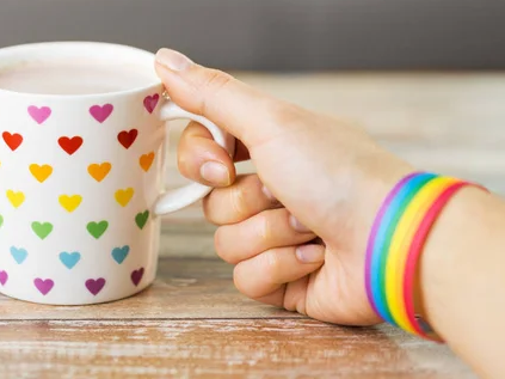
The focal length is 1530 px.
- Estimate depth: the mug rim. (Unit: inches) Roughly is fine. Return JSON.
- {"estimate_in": 29}
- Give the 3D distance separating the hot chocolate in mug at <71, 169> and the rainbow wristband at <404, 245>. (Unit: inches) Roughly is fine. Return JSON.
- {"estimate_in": 6}
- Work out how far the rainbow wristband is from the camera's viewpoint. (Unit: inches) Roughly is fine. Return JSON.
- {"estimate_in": 24}
